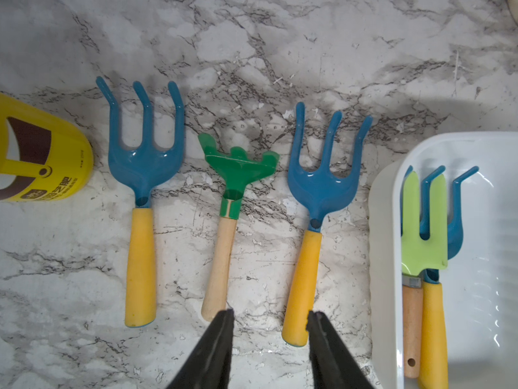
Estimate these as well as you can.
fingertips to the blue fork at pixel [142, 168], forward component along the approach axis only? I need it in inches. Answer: About 5.5 in.
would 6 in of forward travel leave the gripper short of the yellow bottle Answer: No.
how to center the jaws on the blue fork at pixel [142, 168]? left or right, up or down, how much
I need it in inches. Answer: 4.9 in to the left and 0.6 in up to line up with the blue fork at pixel [142, 168].
